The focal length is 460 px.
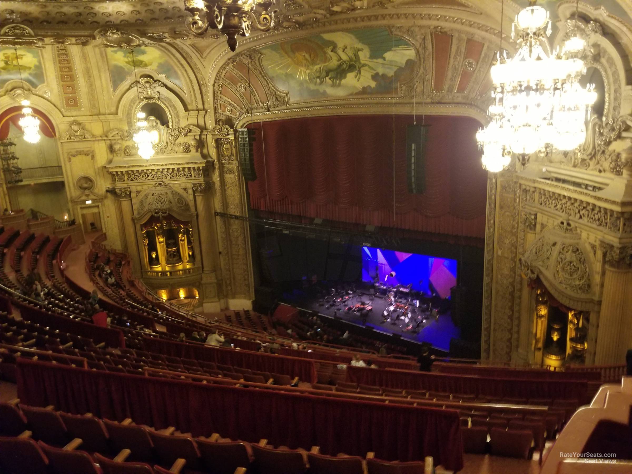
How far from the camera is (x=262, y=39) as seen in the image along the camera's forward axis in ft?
43.7

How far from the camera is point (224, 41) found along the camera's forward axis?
14422mm

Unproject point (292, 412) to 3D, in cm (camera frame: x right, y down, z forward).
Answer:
(-22, 168, 443)

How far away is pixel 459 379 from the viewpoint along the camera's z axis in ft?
21.8

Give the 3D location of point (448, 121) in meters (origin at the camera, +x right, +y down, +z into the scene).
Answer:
(3.52, -3.07, 12.34)

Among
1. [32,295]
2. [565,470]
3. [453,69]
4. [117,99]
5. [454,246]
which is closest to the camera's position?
[565,470]

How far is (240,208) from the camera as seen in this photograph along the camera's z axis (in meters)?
17.6

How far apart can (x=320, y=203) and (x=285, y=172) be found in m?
1.73

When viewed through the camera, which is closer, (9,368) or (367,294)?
(9,368)

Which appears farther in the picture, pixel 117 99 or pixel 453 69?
pixel 117 99

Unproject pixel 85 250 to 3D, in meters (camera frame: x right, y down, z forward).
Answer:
(-7.67, 0.44, 15.43)

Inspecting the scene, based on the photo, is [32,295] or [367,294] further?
[367,294]

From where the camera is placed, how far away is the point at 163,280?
17422 millimetres

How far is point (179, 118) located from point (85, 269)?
633 cm

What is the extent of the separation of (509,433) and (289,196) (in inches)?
509

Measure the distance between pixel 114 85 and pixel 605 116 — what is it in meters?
14.8

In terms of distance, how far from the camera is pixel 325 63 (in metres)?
13.6

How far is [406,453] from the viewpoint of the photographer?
418cm

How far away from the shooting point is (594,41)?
7.35m

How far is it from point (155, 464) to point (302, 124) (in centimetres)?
1277

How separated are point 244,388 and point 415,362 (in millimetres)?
5156

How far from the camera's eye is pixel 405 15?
10414 millimetres

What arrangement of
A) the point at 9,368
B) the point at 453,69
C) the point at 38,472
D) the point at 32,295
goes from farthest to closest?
the point at 453,69 → the point at 32,295 → the point at 9,368 → the point at 38,472
